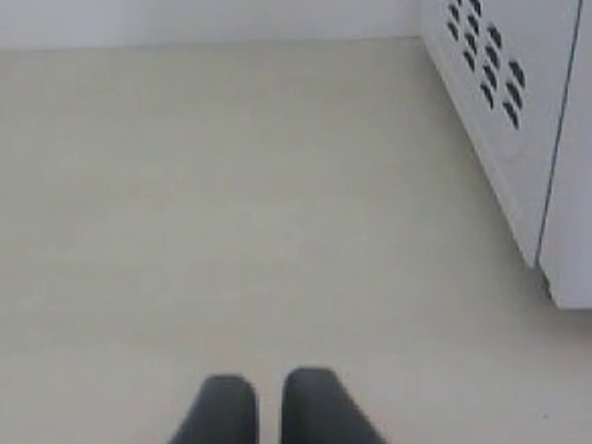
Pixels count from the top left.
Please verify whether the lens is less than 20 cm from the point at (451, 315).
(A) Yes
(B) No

B

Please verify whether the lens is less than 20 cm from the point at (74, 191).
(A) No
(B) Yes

A

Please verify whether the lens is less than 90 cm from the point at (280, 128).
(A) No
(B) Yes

B

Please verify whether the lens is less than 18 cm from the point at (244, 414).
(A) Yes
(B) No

A

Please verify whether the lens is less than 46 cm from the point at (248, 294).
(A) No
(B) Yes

B

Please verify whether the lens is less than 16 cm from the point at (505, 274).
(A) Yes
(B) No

B

